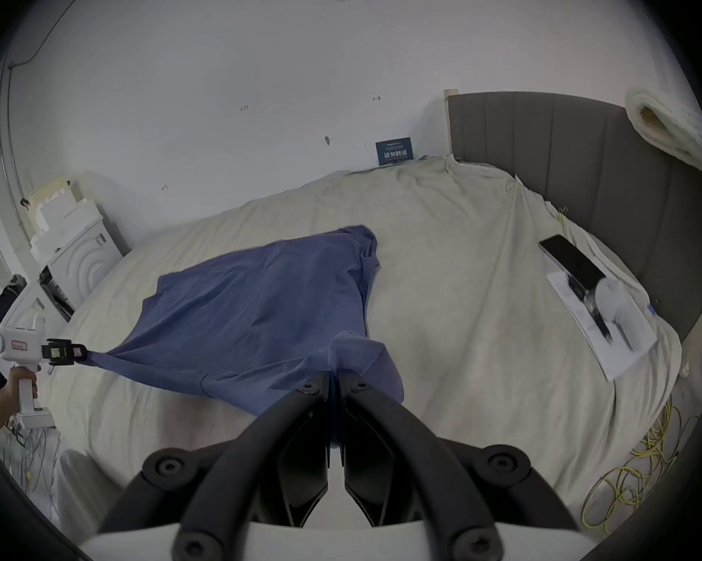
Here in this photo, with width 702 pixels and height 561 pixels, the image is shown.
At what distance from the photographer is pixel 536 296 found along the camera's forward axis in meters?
0.283

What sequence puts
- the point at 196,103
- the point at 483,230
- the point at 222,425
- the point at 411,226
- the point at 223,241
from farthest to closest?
the point at 196,103 → the point at 223,241 → the point at 411,226 → the point at 483,230 → the point at 222,425

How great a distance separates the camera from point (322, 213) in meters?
0.652

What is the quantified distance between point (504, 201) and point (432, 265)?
313mm

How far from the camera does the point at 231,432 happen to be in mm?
228

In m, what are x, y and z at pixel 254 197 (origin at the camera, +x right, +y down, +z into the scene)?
(-0.510, -0.441, 1.096)

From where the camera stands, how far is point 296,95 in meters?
0.803

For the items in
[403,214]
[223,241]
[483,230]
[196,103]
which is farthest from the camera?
[196,103]

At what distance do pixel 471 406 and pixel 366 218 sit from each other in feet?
1.546

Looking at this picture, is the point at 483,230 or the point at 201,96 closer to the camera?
the point at 483,230

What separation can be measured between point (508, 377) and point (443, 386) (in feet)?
0.271

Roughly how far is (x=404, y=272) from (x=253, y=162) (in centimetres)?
100.6

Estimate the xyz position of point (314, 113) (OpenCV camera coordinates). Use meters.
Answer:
(-0.156, -0.767, 0.870)

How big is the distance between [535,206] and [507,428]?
0.486m

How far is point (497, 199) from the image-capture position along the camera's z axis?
49.4 centimetres

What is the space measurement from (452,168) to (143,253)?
1500mm

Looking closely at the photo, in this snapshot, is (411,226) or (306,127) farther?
(306,127)

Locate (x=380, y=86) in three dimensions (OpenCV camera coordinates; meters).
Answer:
(0.149, -0.882, 0.803)

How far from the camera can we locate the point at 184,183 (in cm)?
98.2

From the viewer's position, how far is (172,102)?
27.03 inches

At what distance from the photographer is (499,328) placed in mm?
268

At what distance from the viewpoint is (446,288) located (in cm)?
34.2

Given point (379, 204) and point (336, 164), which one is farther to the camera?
point (336, 164)
